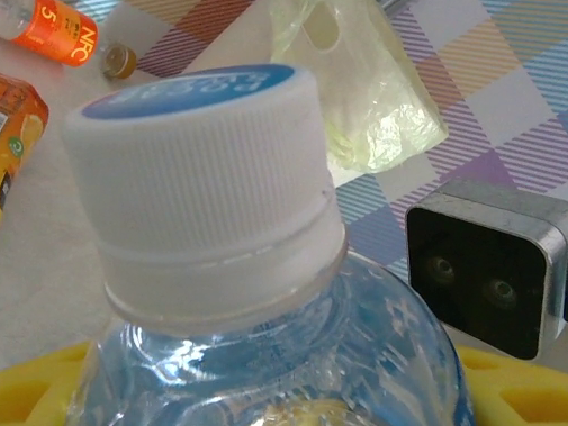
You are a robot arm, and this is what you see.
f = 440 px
Has the spot at pixel (48, 326) got more than 0.51m of space between it and the camera? No.
Of the two, the spot at pixel (449, 211) and the spot at pixel (10, 101), which one is farther back? Answer in a sentence. It would be the spot at pixel (10, 101).
Find the distance between the spot at pixel (424, 354) and the camera. Give it in m. Tell me briefly. About 0.072m from the camera.
Is the spot at pixel (206, 19) more remote from the camera than the spot at pixel (233, 386)? Yes.
How far apart are the spot at pixel (48, 326) and the spot at pixel (424, 354) in real space, point to point in m? Answer in a sentence. I'd say 0.340m.
I need the actual distance from the spot at pixel (540, 265) to the spot at pixel (206, 19), not the on-screen one. Give it in m. Answer in a sentence. I'd say 0.577m.
the depth at the spot at pixel (540, 265) in m? Answer in a sentence. The depth is 0.111m.
